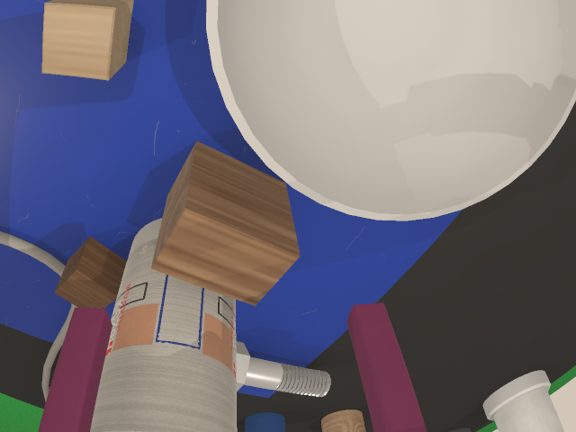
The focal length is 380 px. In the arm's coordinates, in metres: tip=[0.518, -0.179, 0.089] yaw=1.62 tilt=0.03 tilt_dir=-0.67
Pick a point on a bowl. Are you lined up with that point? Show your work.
Bowl: pixel (399, 94)
Where the gripper would land: (229, 263)
Gap right in the image ≈ 0.067 m
Gap up in the image ≈ 0.048 m
Image right, in the arm's axes = (cos(yaw), sin(yaw)) = (cos(1.62), sin(1.62)) = (-0.049, 0.999)
Image up, in the arm's axes = (-sin(yaw), cos(yaw)) = (-0.999, -0.049)
Move = gap right × image right + gap up × image up = 0.067 × (-0.049, 0.999) + 0.048 × (-0.999, -0.049) = (-0.051, 0.065) m
Goal = tip + move = (0.518, -0.179) + (-0.051, 0.065) = (0.467, -0.114) m
Distance to move = √((-0.051)² + 0.065²) = 0.083 m
Lined up (within 0.02 m)? 0.083 ≥ 0.02, so no
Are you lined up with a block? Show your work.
Block: pixel (226, 228)
Where the gripper would land: (229, 263)
Gap right in the image ≈ 0.000 m
Gap up in the image ≈ 0.016 m
Image right, in the arm's axes = (cos(yaw), sin(yaw)) = (cos(1.62), sin(1.62)) = (-0.049, 0.999)
Image up, in the arm's axes = (-sin(yaw), cos(yaw)) = (-0.999, -0.049)
Move = gap right × image right + gap up × image up = 0.000 × (-0.049, 0.999) + 0.016 × (-0.999, -0.049) = (-0.016, -0.001) m
Goal = tip + move = (0.518, -0.179) + (-0.016, -0.001) = (0.502, -0.180) m
Distance to move = √((-0.016)² + (-0.001)²) = 0.016 m
Lined up (within 0.02 m)? 0.016 < 0.02, so yes
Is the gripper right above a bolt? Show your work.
Bolt: pixel (279, 375)
Where the gripper would land: (229, 263)
Gap right in the image ≈ 0.032 m
Gap up in the image ≈ -0.133 m
Image right, in the arm's axes = (cos(yaw), sin(yaw)) = (cos(1.62), sin(1.62)) = (-0.049, 0.999)
Image up, in the arm's axes = (-sin(yaw), cos(yaw)) = (-0.999, -0.049)
Move = gap right × image right + gap up × image up = 0.032 × (-0.049, 0.999) + (-0.133) × (-0.999, -0.049) = (0.131, 0.038) m
Goal = tip + move = (0.518, -0.179) + (0.131, 0.038) = (0.649, -0.141) m
Distance to move = √(0.131² + 0.038²) = 0.136 m
Lined up (within 0.02 m)? 0.136 ≥ 0.02, so no
